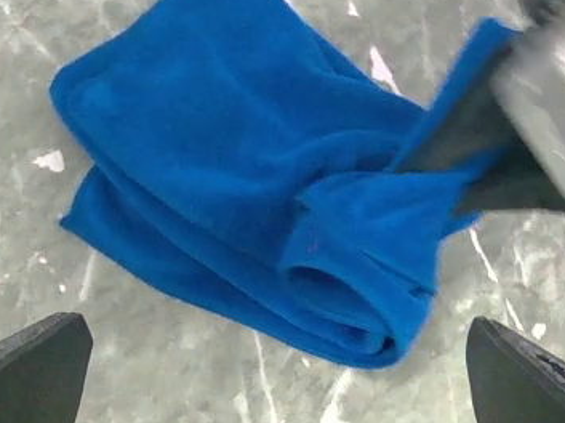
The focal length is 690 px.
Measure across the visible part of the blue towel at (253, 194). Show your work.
Actual size: about 15.5 cm
Opposite edges: (224, 315), (298, 16)
Size in pixels = sqrt((298 - 224)^2 + (315 - 16)^2) = 308 px
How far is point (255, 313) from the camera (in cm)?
31.7
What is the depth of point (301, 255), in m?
0.270
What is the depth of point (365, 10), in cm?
38.3
